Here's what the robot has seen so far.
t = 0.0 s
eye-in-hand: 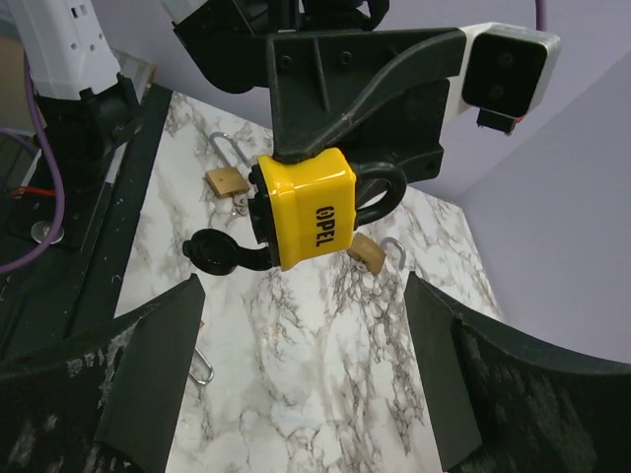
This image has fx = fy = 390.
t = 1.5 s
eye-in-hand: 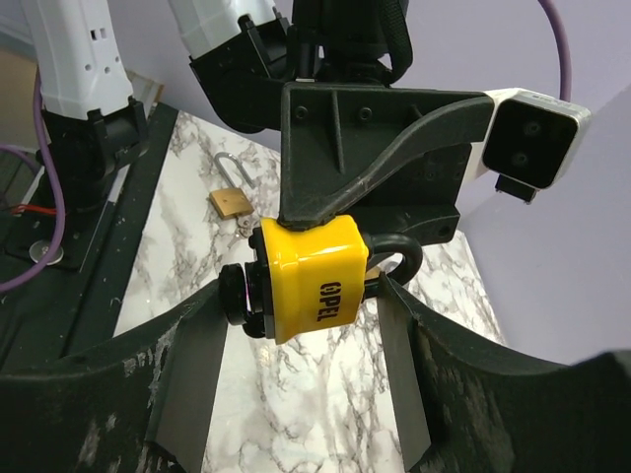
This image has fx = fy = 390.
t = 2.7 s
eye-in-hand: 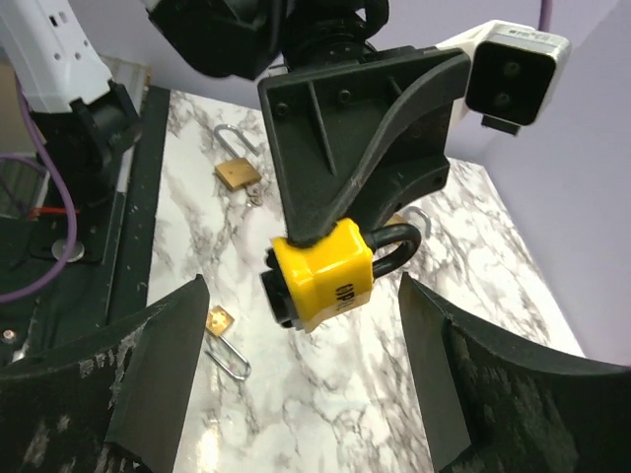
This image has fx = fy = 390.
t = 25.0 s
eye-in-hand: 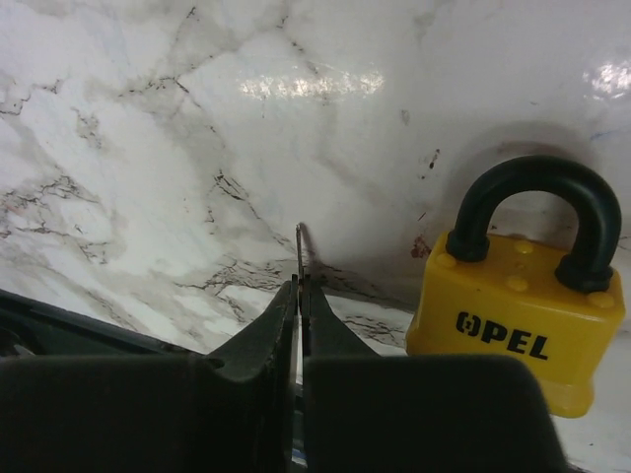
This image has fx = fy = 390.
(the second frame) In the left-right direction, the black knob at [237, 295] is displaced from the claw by 1 inch to the left.
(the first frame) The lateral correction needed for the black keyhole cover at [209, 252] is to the left.
